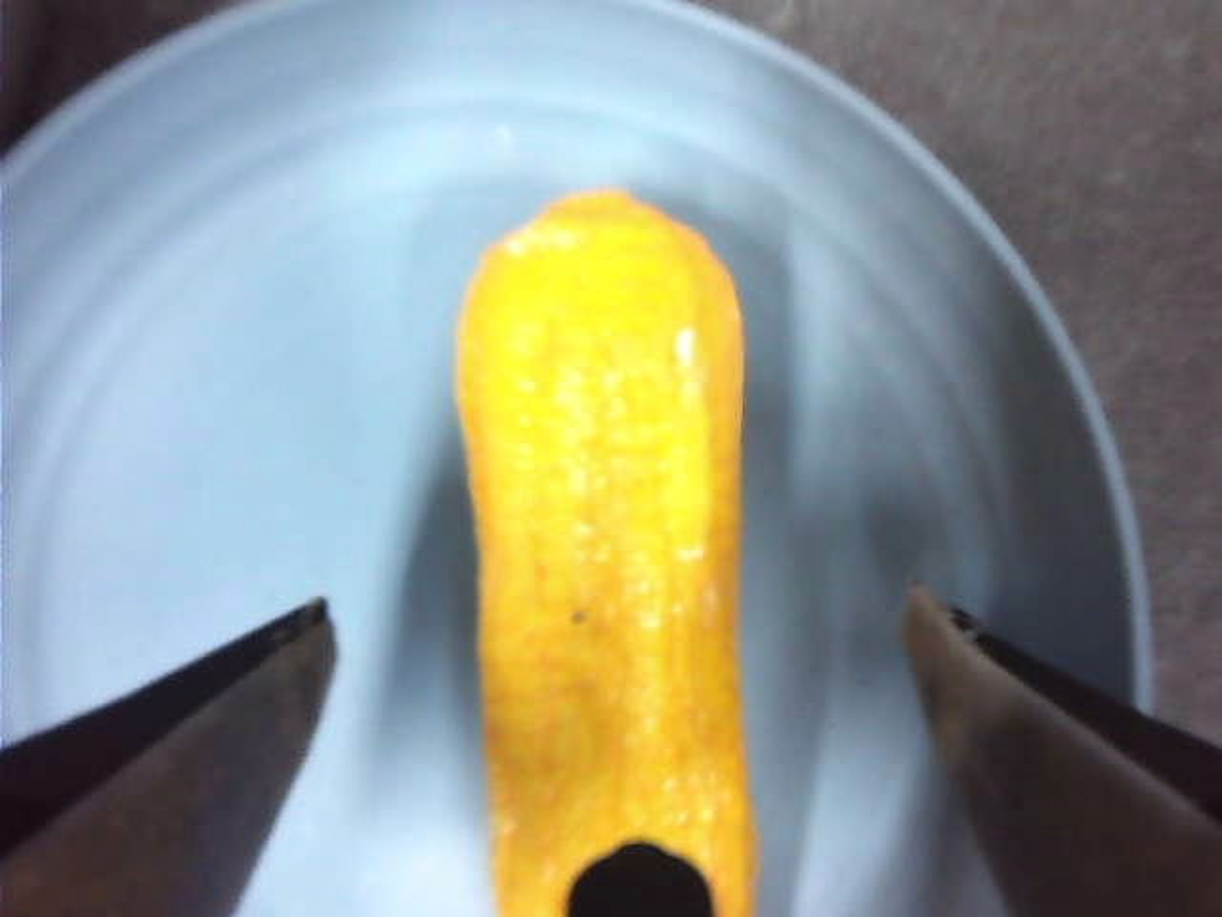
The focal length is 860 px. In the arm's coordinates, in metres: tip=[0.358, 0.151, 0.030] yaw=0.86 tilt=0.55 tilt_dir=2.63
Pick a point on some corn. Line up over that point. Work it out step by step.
Corn: at (602, 518)
Where the gripper would land: (625, 622)
Offset right in the image ≈ 0.000 m
Offset up in the image ≈ 0.013 m
Image right, in the arm's axes = (cos(yaw), sin(yaw)) = (cos(0.86), sin(0.86)) = (0.652, 0.758)
Image up, in the arm's axes = (-sin(yaw), cos(yaw)) = (-0.758, 0.652)
Move = offset right × image right + offset up × image up = 0.000 × (0.652, 0.758) + 0.013 × (-0.758, 0.652) = (-0.010, 0.008) m
Goal = tip + move = (0.358, 0.151) + (-0.010, 0.008) = (0.348, 0.159) m
Length of the move = √((-0.010)² + 0.008²) = 0.013 m
Lined up before the move (within 0.02 m)? 0.013 < 0.02, so yes
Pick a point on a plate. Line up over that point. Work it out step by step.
Plate: at (231, 344)
Where the gripper would land: (625, 622)
Offset right in the image ≈ -0.072 m
Offset up in the image ≈ 0.046 m
Image right, in the arm's axes = (cos(yaw), sin(yaw)) = (cos(0.86), sin(0.86)) = (0.652, 0.758)
Image up, in the arm's axes = (-sin(yaw), cos(yaw)) = (-0.758, 0.652)
Move = offset right × image right + offset up × image up = -0.072 × (0.652, 0.758) + 0.046 × (-0.758, 0.652) = (-0.082, -0.025) m
Goal = tip + move = (0.358, 0.151) + (-0.082, -0.025) = (0.276, 0.126) m
Length of the move = √((-0.082)² + (-0.025)²) = 0.086 m
Lined up before the move (within 0.02 m)? 0.086 ≥ 0.02, so no
